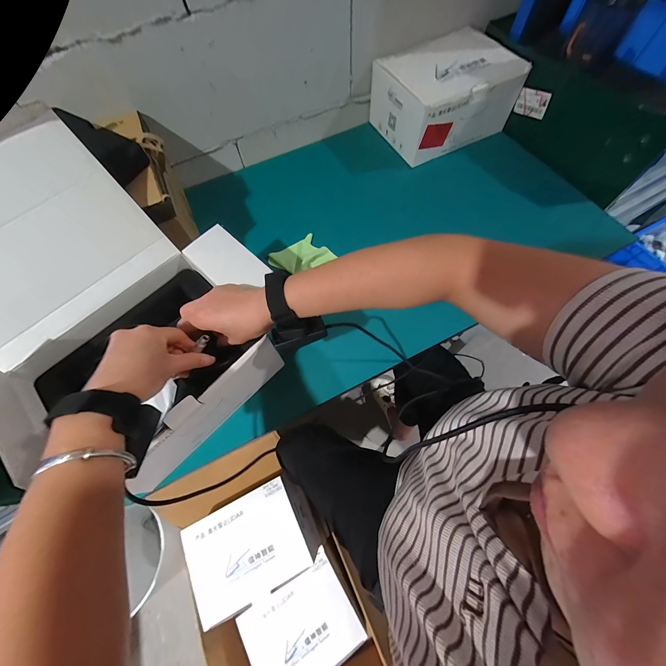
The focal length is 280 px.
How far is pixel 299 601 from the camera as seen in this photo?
0.723m

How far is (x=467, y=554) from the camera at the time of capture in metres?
0.201

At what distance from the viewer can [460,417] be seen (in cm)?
30.4

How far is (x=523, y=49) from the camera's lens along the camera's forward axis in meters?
0.596

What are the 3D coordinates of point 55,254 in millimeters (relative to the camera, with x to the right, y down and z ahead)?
(-360, -102, 365)

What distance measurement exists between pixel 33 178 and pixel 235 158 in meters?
0.423

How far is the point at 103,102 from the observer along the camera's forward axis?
0.480m

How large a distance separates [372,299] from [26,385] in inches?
18.22

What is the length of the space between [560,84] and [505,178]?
0.166 meters

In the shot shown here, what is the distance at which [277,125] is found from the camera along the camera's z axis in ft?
2.152

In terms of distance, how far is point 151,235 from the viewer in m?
0.412

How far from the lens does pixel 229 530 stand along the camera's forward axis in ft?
2.231

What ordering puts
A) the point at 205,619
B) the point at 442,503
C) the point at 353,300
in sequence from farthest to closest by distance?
1. the point at 205,619
2. the point at 353,300
3. the point at 442,503

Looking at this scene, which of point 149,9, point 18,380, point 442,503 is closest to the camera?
point 442,503

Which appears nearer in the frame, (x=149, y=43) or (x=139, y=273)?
(x=139, y=273)

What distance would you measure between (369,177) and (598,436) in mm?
782

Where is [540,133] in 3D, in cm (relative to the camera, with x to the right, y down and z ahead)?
(48.6, -46.7, 65.8)

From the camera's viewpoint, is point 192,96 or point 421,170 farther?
point 421,170

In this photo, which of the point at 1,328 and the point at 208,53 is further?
the point at 208,53

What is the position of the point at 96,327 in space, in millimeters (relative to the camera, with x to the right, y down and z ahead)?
(-340, -8, 404)

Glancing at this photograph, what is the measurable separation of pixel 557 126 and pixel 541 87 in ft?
0.308

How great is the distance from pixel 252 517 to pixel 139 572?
62.7 cm

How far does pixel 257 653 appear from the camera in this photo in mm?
686
